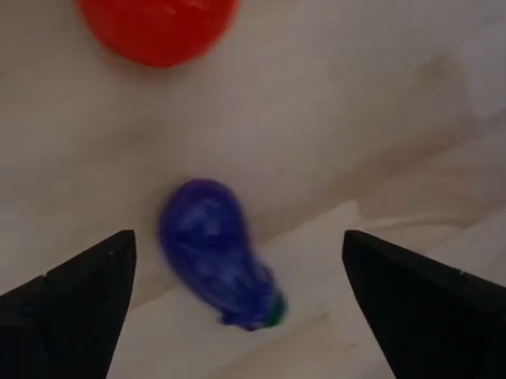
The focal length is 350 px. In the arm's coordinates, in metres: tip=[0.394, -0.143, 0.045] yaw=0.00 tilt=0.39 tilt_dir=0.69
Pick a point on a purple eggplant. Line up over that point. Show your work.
Purple eggplant: at (218, 251)
Where the gripper would land: (222, 236)
Gap right in the image ~ -0.002 m
Gap up in the image ~ -0.006 m
Image right, in the arm's axes = (cos(yaw), sin(yaw)) = (cos(0.00), sin(0.00)) = (1.000, 0.000)
Image up, in the arm's axes = (-sin(yaw), cos(yaw)) = (0.000, 1.000)
Move = gap right * image right + gap up * image up = -0.002 * (1.000, 0.000) + (-0.006) * (0.000, 1.000) = (-0.002, -0.006) m
Goal = tip + move = (0.394, -0.143) + (-0.002, -0.006) = (0.392, -0.149) m
Distance to move = sqrt((-0.002)**2 + (-0.006)**2) = 0.006 m
Lined up before the move (within 0.02 m)? 0.006 < 0.02, so yes
